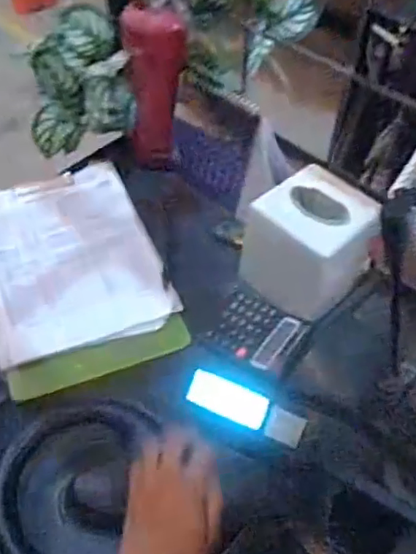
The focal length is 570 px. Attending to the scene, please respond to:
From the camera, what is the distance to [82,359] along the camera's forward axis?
70.2 centimetres

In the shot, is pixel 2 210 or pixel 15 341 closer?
pixel 15 341

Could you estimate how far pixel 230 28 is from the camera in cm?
77.6

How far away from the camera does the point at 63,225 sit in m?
0.822

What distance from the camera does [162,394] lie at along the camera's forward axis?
69.2 centimetres

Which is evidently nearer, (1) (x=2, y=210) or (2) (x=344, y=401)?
(2) (x=344, y=401)

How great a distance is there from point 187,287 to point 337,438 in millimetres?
276

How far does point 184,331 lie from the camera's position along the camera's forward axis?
729 millimetres

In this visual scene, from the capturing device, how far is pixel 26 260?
0.774m

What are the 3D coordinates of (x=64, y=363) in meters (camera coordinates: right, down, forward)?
(-0.177, 0.107, 0.697)

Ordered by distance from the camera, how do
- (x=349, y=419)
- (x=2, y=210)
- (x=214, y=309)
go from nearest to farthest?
1. (x=349, y=419)
2. (x=214, y=309)
3. (x=2, y=210)

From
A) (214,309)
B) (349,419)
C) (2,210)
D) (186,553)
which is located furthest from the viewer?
(2,210)

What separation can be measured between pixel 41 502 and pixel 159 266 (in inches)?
13.38

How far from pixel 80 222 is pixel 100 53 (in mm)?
241

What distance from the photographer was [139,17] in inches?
31.09

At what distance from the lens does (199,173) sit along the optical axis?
878 millimetres

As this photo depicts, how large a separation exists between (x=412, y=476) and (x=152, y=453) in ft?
0.894

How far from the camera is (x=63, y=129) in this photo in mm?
879

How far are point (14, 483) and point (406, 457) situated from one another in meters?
0.421

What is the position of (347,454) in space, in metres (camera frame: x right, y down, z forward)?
(0.158, 0.200, 0.627)

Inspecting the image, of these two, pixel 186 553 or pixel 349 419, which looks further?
pixel 349 419

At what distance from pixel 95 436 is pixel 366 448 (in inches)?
12.19

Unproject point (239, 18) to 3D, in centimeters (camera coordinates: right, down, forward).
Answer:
(4.1, -34.2, 76.7)
